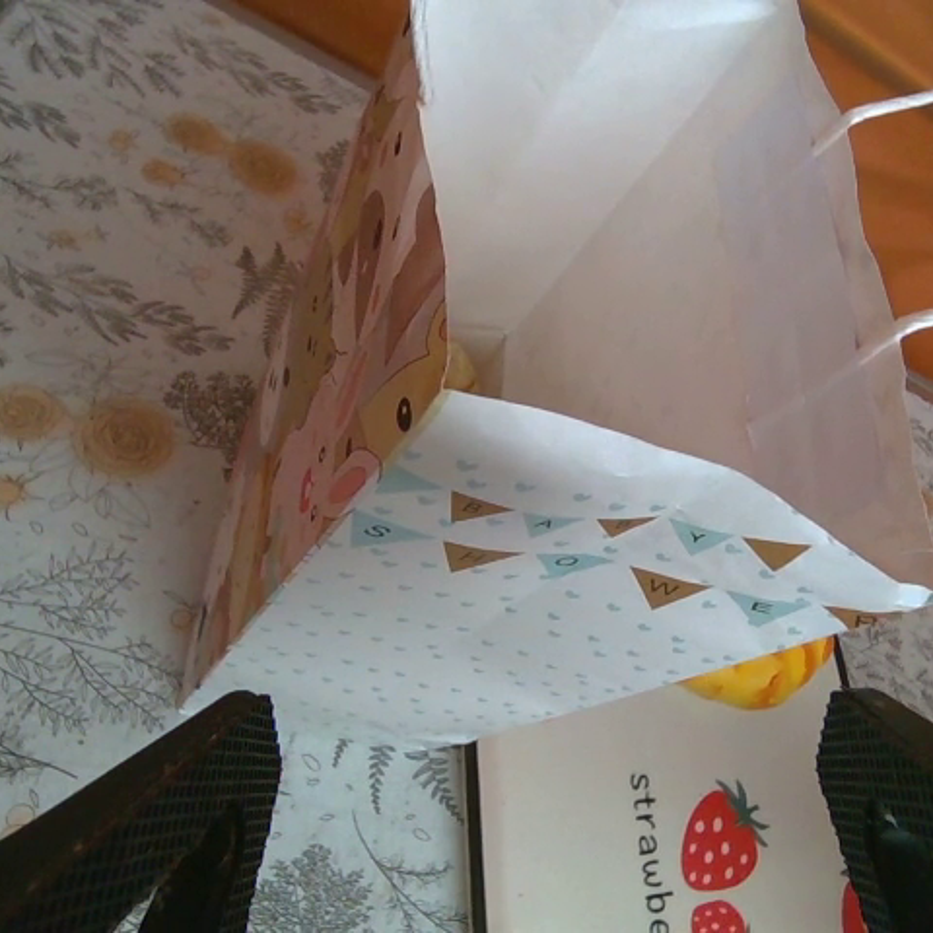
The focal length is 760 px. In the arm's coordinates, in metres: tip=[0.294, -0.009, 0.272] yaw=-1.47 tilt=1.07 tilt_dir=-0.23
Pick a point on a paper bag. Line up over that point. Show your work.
Paper bag: at (586, 193)
Where the gripper would land: (210, 840)
Offset right in the image ≈ 0.072 m
Offset up in the image ≈ 0.232 m
Image right, in the arm's axes = (cos(yaw), sin(yaw)) = (cos(-1.47), sin(-1.47)) = (0.101, -0.995)
Image up, in the arm's axes = (-sin(yaw), cos(yaw)) = (0.995, 0.101)
Move = offset right × image right + offset up × image up = 0.072 × (0.101, -0.995) + 0.232 × (0.995, 0.101) = (0.238, -0.048) m
Goal = tip + move = (0.294, -0.009) + (0.238, -0.048) = (0.532, -0.057) m
Length of the move = √(0.238² + (-0.048)²) = 0.243 m
Lined up before the move (within 0.02 m)? 0.243 ≥ 0.02, so no
